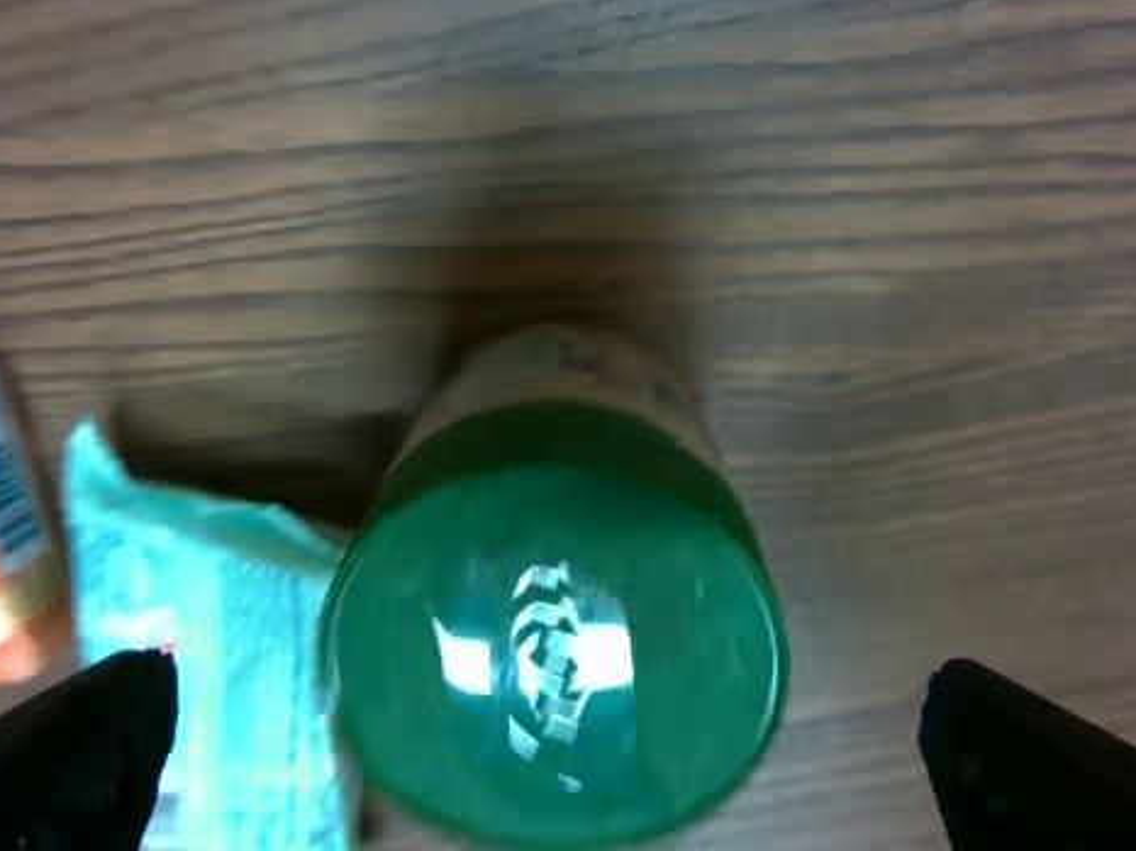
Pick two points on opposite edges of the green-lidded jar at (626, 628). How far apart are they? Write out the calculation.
True size ~ 6.3 cm
Endpoints: (376, 504), (782, 706)
Size in the image = sqrt((782 - 376)**2 + (706 - 504)**2) = 453 px
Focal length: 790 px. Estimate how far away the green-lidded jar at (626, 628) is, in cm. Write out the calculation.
Depth = focal length * true size / size in the image = 790 * 6.3 / 453 = 11.0 cm
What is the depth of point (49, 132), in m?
0.168
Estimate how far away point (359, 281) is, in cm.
17.6
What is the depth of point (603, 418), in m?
0.114
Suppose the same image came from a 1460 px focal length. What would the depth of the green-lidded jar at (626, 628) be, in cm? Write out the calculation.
Depth = focal length * true size / size in the image = 1460 * 6.3 / 453 = 20.3 cm
